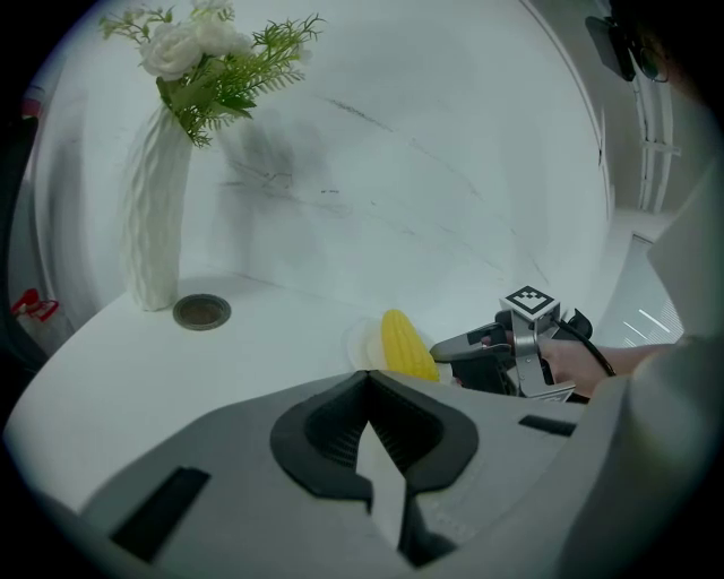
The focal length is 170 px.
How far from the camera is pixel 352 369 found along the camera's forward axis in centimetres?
18.5

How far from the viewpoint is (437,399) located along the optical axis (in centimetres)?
6.8

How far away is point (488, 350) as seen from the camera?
17.5 centimetres

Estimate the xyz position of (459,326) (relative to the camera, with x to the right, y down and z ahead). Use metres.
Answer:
(0.275, 0.110, 0.446)

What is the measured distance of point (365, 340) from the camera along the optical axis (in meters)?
0.244

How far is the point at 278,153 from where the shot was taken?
0.641 ft

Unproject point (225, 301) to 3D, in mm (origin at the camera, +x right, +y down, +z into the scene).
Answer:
(-183, 18, 191)

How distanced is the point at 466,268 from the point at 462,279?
29 millimetres

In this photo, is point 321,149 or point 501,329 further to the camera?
point 321,149

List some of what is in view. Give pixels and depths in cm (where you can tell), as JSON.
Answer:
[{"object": "corn", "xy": [405, 344]}, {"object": "white ribbed vase", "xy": [157, 221]}, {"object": "plate", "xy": [364, 342], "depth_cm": 24.0}]

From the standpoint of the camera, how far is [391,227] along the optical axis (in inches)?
11.29

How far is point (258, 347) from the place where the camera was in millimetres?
158

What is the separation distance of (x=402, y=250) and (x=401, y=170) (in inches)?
5.54

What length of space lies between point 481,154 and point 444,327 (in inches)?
16.16

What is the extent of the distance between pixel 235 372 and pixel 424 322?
0.373 meters

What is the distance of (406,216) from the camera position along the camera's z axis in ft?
0.933

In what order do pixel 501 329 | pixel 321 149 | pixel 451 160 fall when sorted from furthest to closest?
pixel 451 160
pixel 321 149
pixel 501 329

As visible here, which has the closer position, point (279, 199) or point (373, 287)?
point (279, 199)
